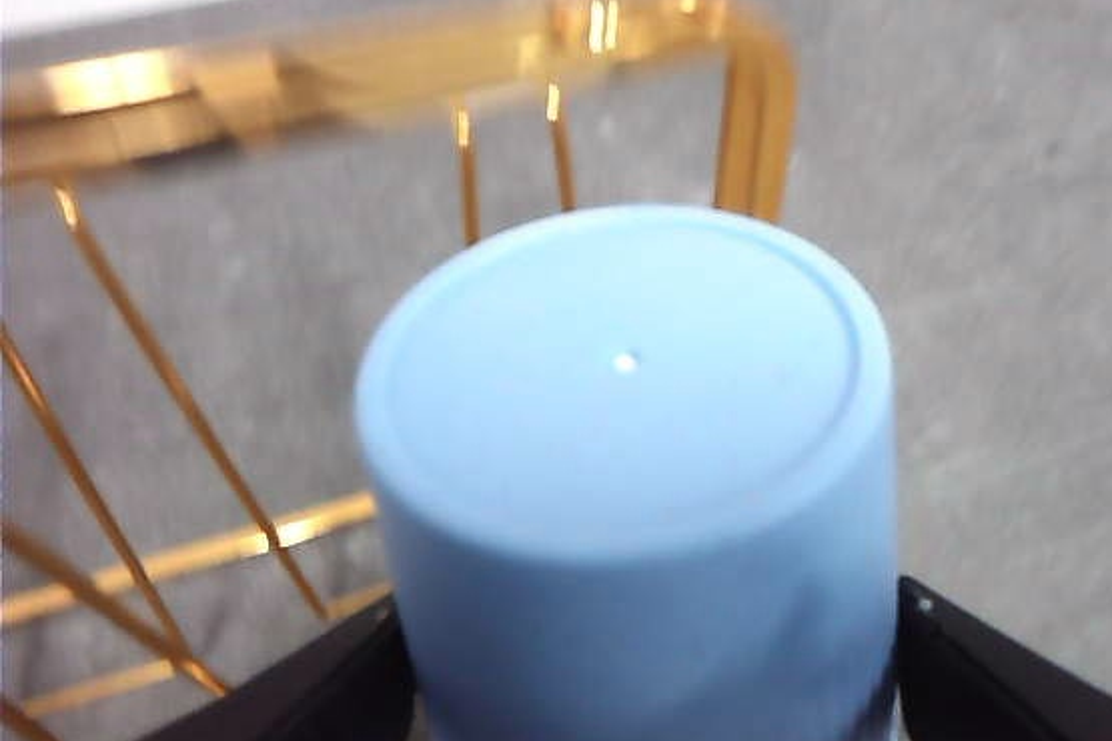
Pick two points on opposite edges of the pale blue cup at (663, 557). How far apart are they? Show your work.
Actual size ≈ 5.4 cm
Opposite edges: (389, 562), (894, 554)
Apparent size = √((894 − 389)² + (562 − 554)²) = 505 px
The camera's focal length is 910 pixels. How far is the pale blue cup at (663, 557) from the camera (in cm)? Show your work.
Distance from the camera = focal length × actual size / apparent size = 910 × 5.4 / 505 = 9.7 cm
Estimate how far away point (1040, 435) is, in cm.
31.1
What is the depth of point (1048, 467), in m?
0.302
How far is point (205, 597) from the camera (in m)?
0.267
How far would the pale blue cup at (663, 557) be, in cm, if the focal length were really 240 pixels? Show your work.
Distance from the camera = focal length × actual size / apparent size = 240 × 5.4 / 505 = 2.6 cm
